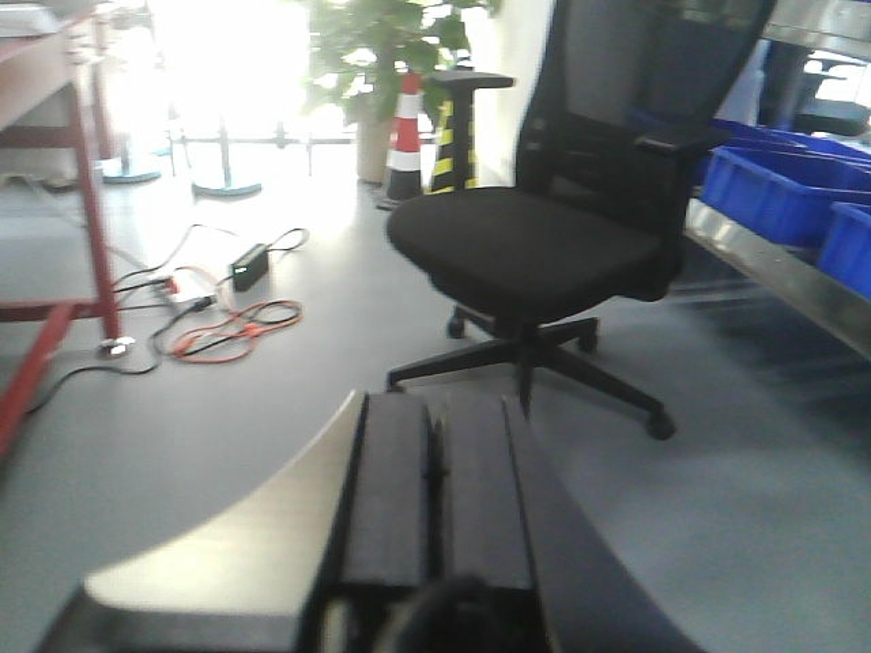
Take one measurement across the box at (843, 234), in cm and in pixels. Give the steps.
Physical size: about 16.0 cm
Opposite edges: (843, 203), (843, 283)
Size in the image = 283 - 203 = 80 px
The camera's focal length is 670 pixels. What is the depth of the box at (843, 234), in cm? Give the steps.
Distance = focal length * physical size / size in the image = 670 * 16.0 / 80 = 134.0 cm
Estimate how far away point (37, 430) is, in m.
1.43
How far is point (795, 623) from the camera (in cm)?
108.7
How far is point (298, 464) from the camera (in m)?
0.09
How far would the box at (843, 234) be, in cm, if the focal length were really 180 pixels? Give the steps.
Distance = focal length * physical size / size in the image = 180 * 16.0 / 80 = 36.0 cm
